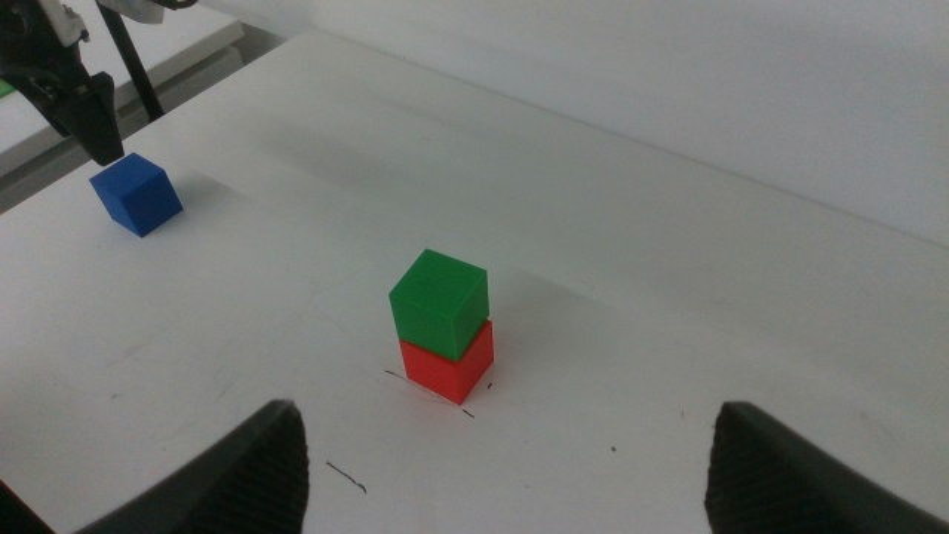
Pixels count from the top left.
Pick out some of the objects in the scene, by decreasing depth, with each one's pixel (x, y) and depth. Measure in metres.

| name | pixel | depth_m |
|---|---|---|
| red cube | [452, 380] | 0.492 |
| green cube | [439, 304] | 0.449 |

